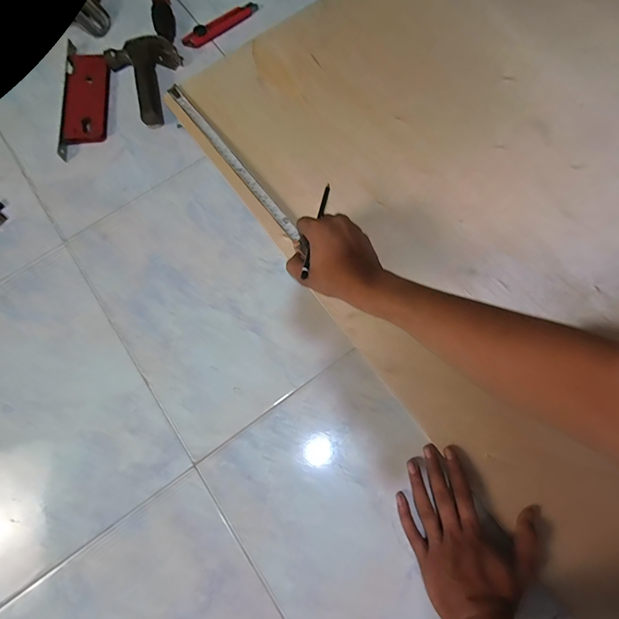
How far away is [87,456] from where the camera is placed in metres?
0.46

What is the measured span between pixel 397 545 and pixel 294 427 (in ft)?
0.63

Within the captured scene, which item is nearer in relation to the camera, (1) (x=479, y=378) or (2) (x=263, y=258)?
(1) (x=479, y=378)

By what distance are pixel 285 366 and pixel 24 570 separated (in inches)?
15.92

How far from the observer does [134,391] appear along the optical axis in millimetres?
483

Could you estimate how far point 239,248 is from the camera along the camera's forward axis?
1.757 ft

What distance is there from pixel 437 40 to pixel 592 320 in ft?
1.71

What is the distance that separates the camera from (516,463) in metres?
0.45

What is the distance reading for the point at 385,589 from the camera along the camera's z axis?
0.43m

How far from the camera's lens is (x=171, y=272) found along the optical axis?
20.83 inches

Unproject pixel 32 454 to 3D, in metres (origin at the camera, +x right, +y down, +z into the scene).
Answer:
(-0.369, 0.194, 0.465)

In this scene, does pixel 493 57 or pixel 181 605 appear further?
pixel 493 57

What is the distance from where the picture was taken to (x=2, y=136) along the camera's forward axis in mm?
592

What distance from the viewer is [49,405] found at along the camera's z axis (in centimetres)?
48.2

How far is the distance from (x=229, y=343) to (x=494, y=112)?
1.841 feet

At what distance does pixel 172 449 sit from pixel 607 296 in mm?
640

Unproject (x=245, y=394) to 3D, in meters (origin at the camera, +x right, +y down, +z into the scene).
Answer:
(-0.088, 0.117, 0.482)

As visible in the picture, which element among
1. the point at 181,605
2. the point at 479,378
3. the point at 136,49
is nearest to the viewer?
the point at 479,378

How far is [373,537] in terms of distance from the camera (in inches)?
17.43

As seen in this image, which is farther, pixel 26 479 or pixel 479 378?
pixel 26 479

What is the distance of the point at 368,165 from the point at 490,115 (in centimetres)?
22.0

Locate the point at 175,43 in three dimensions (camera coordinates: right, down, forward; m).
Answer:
(-0.241, -0.478, 0.629)

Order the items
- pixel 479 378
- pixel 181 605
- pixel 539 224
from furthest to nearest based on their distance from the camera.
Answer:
1. pixel 539 224
2. pixel 181 605
3. pixel 479 378
